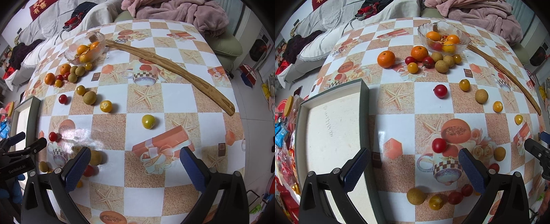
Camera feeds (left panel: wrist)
The yellow tomato at (x=148, y=121) is approximately 0.9 in in width.
The estimated distance from the yellow tomato at (x=148, y=121) to the long curved wooden stick at (x=171, y=68) is 5.0 in.
The camera depth at the long curved wooden stick at (x=171, y=68) is 7.7 in.
